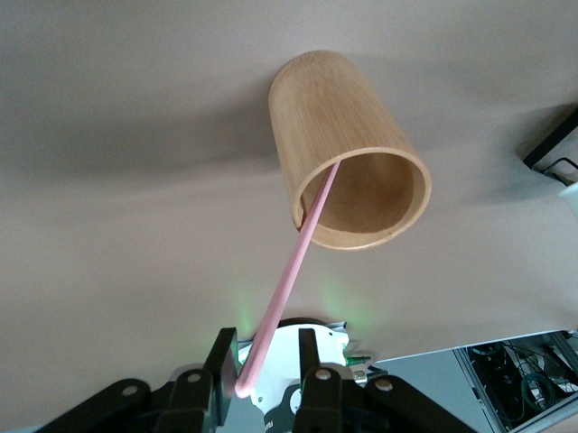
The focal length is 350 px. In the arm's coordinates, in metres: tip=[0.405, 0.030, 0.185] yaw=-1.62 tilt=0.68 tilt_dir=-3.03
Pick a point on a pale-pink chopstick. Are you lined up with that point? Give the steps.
Pale-pink chopstick: at (294, 271)
Where the gripper would land if it went straight down: (247, 132)
Gap right in the image ≈ 0.016 m
Gap up in the image ≈ 0.014 m (measured parallel to the ground, though from here the point appears below the landing spot)
Image right, in the arm's axes = (cos(yaw), sin(yaw)) = (cos(-1.62), sin(-1.62)) = (-0.049, -0.999)
Image up, in the arm's axes = (-sin(yaw), cos(yaw)) = (0.999, -0.049)
Move = gap right × image right + gap up × image up = 0.016 × (-0.049, -0.999) + 0.014 × (0.999, -0.049) = (0.013, -0.017) m
New position = tip + move = (0.405, 0.030) + (0.013, -0.017) = (0.418, 0.013) m
Length of the move = √(0.013² + (-0.017)²) = 0.021 m
Lined up (within 0.02 m)? 0.021 ≥ 0.02, so no
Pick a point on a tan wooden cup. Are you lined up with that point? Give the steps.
Tan wooden cup: at (338, 134)
Where the gripper would land if it went straight down: (247, 132)
Gap right in the image ≈ 0.046 m
Gap up in the image ≈ 0.060 m
Image right, in the arm's axes = (cos(yaw), sin(yaw)) = (cos(-1.62), sin(-1.62)) = (-0.049, -0.999)
Image up, in the arm's axes = (-sin(yaw), cos(yaw)) = (0.999, -0.049)
Move = gap right × image right + gap up × image up = 0.046 × (-0.049, -0.999) + 0.060 × (0.999, -0.049) = (0.058, -0.049) m
New position = tip + move = (0.405, 0.030) + (0.058, -0.049) = (0.463, -0.019) m
Length of the move = √(0.058² + (-0.049)²) = 0.076 m
Lined up (within 0.02 m)? 0.076 ≥ 0.02, so no
